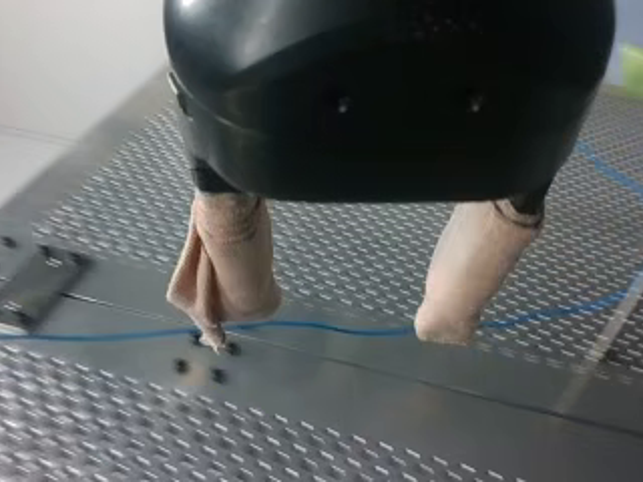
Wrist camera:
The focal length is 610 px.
Estimate the distance between the camera and the surface at (49, 278). Use a full sentence. Looking through the camera, the surface at (49, 278) is about 53.7 centimeters away.
which one is more distant the surface at (85, 127) or the surface at (386, 416)
Use a full sentence. Given the surface at (85, 127) and the surface at (386, 416), the farther one from the lens is the surface at (85, 127).
Next, the distance between the surface at (49, 278) and the surface at (85, 127). Use a full sentence. The 3D distance between the surface at (49, 278) and the surface at (85, 127) comes to 148.3 centimeters.
